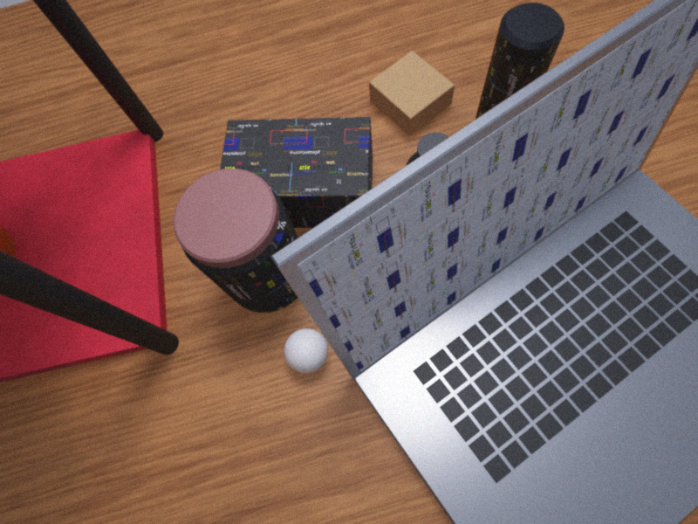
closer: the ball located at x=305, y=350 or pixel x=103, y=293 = The ball located at x=305, y=350
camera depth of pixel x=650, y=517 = 14.1 inches
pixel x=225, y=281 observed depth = 14.3 inches
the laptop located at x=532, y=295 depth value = 16.8 inches
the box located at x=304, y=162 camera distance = 17.1 inches
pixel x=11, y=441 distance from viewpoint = 17.0 inches
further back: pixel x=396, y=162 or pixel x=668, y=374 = Pixel x=396, y=162
